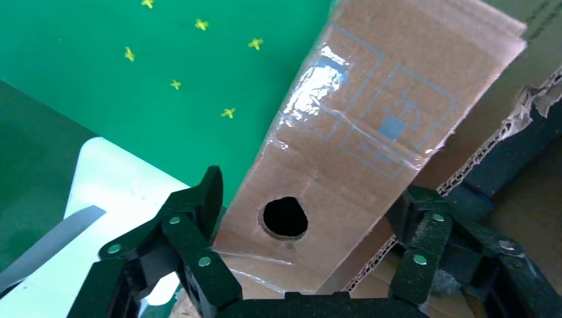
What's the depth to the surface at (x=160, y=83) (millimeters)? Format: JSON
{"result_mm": 338}
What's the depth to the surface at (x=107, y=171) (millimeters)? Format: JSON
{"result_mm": 414}
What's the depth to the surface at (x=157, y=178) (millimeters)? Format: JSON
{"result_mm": 407}
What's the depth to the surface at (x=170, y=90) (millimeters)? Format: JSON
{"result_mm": 340}
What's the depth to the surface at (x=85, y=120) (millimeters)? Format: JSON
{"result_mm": 380}
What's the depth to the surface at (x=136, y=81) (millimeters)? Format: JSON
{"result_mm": 341}
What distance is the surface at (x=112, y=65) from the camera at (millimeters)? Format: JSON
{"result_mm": 337}
